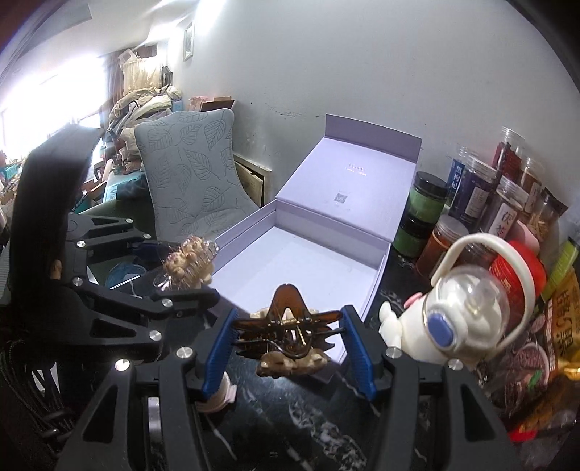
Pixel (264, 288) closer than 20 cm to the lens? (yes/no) No.
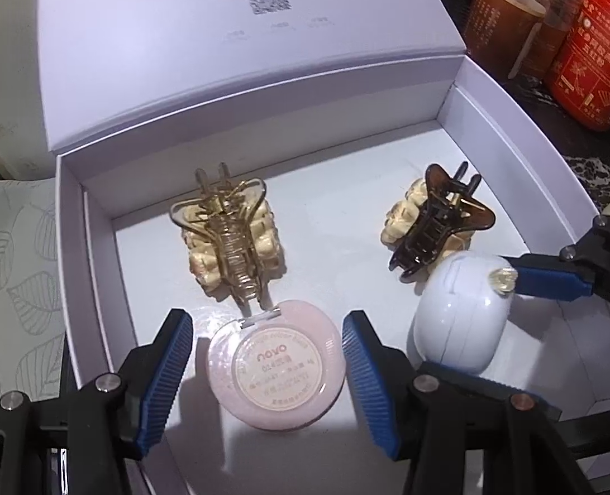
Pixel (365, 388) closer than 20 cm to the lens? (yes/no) Yes.
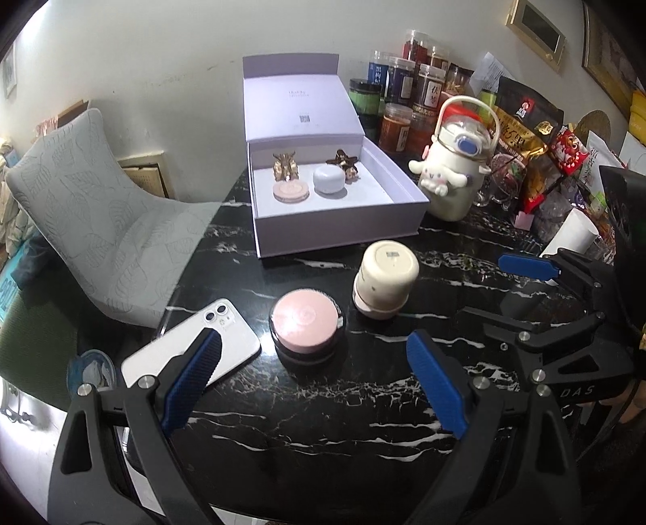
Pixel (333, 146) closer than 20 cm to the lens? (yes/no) No.
